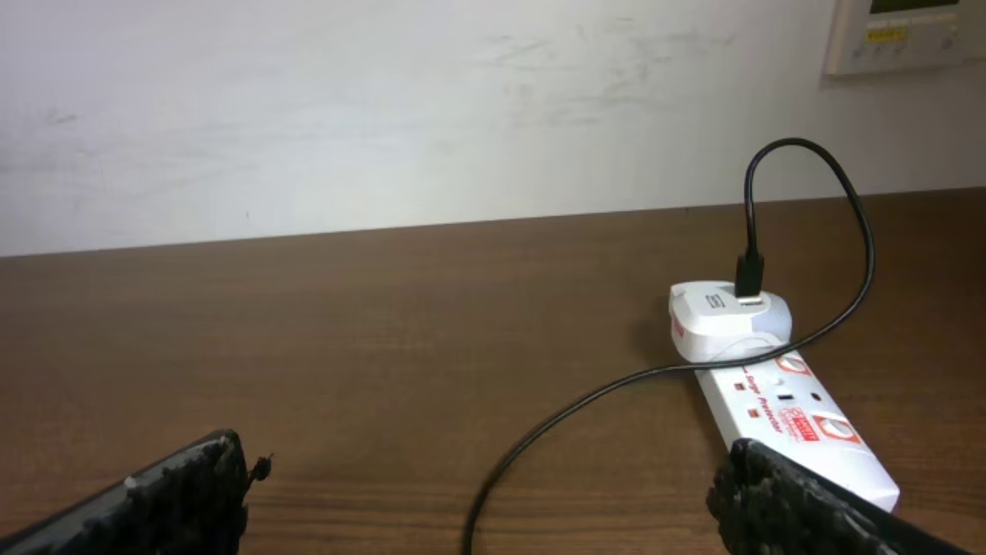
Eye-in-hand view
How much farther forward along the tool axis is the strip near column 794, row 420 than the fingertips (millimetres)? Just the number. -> 146
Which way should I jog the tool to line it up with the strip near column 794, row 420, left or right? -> right
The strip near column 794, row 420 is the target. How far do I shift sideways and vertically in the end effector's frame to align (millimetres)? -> 168 to the right and 115 down
